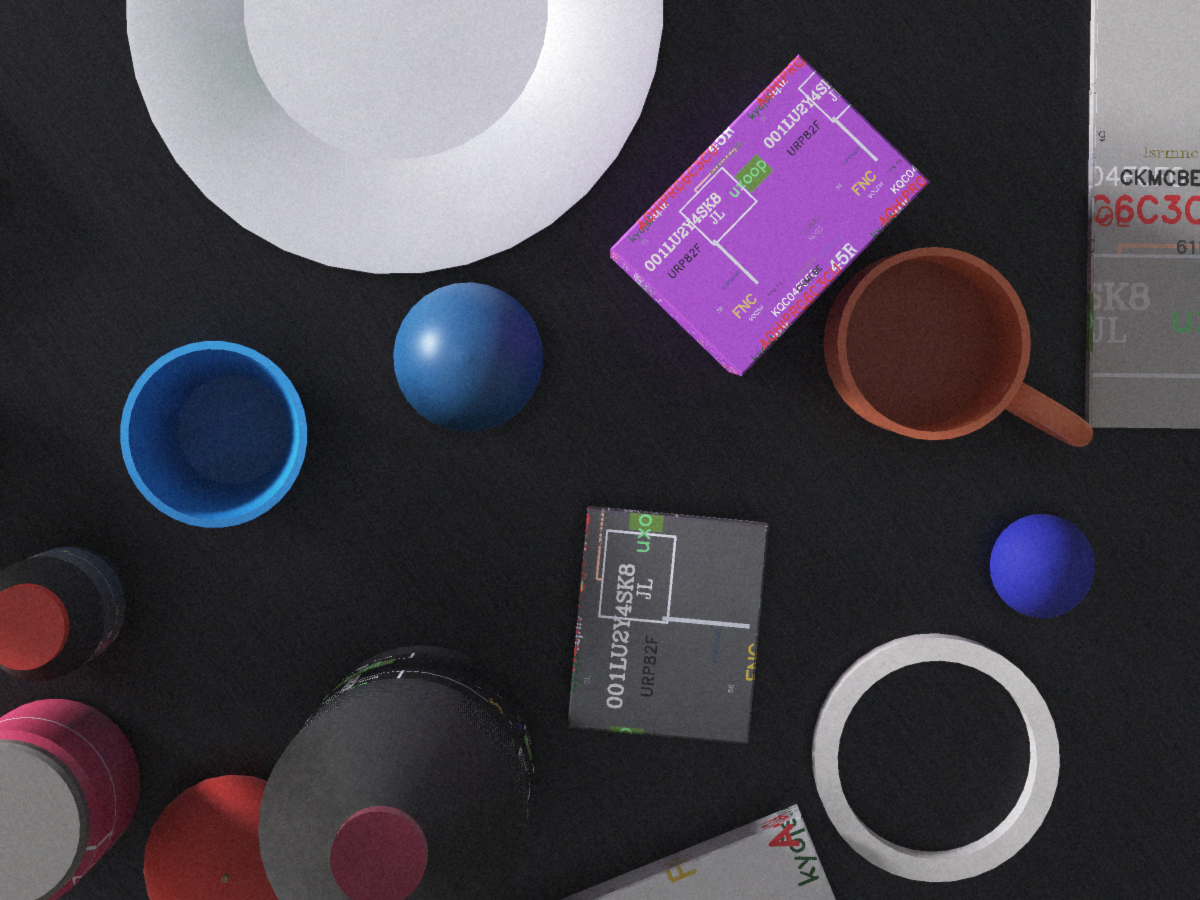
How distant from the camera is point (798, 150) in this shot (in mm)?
1453

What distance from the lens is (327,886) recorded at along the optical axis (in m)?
1.344

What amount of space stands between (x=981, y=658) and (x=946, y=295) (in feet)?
0.460

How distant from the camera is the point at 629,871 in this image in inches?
63.65

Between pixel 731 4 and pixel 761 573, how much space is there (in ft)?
0.721

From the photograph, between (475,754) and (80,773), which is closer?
(475,754)

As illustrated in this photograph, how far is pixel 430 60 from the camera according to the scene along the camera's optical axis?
1604 mm

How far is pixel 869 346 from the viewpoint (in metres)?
1.607

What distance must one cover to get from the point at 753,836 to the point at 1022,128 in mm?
291

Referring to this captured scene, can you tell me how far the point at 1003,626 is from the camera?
161.4 cm

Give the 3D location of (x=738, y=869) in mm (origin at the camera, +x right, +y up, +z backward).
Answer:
(52, -158, -1577)

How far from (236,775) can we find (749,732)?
19.8 centimetres

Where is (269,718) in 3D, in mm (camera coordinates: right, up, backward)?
(-128, -104, -1615)

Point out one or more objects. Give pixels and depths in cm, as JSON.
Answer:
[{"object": "ball", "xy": [468, 357], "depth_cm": 155.4}, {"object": "mug", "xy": [937, 349], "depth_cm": 160.7}]

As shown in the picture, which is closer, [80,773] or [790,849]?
[80,773]

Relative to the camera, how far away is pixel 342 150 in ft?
5.266

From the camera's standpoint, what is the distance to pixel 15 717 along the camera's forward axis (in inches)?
60.43

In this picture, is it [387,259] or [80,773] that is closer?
[80,773]
